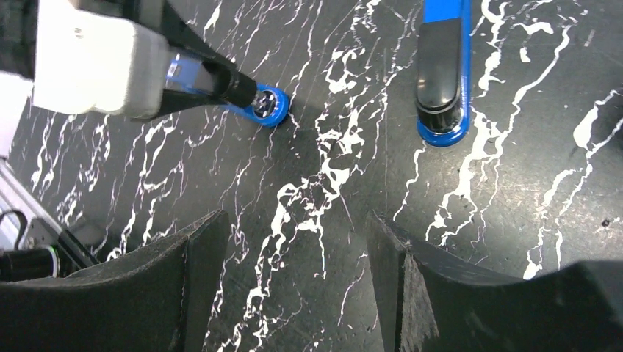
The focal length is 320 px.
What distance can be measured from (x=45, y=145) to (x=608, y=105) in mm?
700

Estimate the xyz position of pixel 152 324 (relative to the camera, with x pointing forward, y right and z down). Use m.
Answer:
(0.079, -0.040, 0.036)

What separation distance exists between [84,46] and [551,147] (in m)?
0.27

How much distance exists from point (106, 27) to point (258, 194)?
20.3 cm

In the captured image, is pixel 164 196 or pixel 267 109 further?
pixel 164 196

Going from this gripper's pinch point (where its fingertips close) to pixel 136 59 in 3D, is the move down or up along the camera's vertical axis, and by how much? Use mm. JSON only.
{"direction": "up", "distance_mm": 69}

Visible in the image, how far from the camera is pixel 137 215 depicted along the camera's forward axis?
394 mm

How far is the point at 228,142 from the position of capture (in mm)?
339

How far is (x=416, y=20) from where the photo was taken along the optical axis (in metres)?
0.26

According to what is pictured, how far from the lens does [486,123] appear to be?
0.753 ft

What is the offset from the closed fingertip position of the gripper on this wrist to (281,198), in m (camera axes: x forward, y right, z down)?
(0.152, -0.021, 0.000)

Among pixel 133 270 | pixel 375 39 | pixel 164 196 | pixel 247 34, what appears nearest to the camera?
pixel 133 270

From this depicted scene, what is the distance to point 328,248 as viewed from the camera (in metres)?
0.28

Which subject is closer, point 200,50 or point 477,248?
point 477,248

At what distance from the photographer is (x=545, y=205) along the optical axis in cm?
20.9

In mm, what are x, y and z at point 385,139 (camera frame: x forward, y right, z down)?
(262, 60, -33)

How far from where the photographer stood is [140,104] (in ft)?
0.48

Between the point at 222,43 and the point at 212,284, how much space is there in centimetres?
30.8

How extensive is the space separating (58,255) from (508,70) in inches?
22.77

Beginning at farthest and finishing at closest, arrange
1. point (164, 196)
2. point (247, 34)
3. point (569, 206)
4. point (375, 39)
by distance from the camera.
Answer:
point (164, 196)
point (247, 34)
point (375, 39)
point (569, 206)

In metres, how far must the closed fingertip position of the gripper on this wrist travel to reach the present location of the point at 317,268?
0.14

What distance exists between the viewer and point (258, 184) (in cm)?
31.5

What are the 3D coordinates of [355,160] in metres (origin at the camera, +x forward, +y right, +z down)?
(0.272, 0.037, -0.016)

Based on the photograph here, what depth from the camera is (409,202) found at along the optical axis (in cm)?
24.9

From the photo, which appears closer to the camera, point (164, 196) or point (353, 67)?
point (353, 67)

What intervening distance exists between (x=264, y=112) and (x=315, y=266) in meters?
0.15

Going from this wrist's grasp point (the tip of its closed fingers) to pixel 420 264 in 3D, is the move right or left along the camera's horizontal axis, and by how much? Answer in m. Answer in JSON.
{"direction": "right", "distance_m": 0.035}
